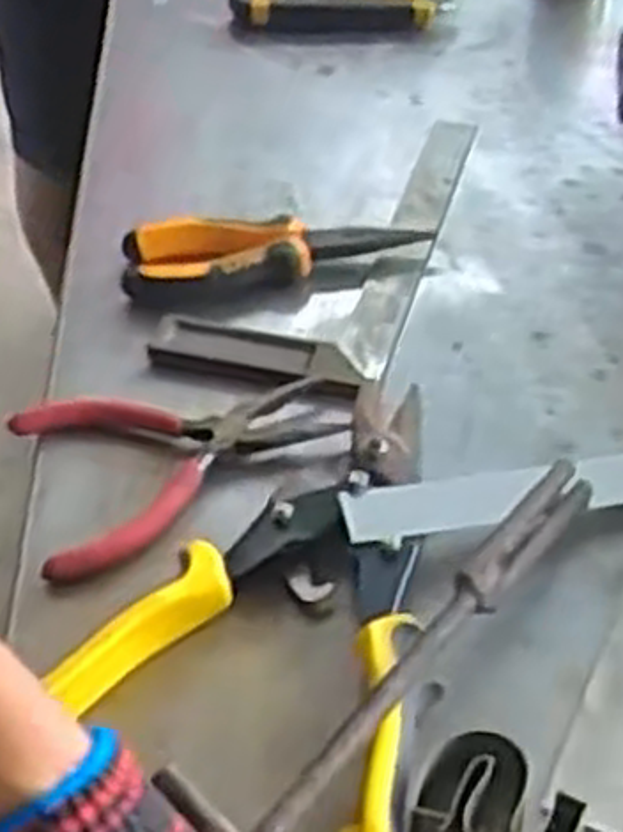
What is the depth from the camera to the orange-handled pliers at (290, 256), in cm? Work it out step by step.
Edge pixels: (122, 274), (435, 232)
True size parallel to the image plane ≈ 16.3 cm
Size in the image = √((435 - 122)² + (274 - 232)²) = 316 px
Focal length ≈ 1310 px
Distance = focal length · true size / size in the image = 1310 · 16.3 / 316 = 67.6 cm
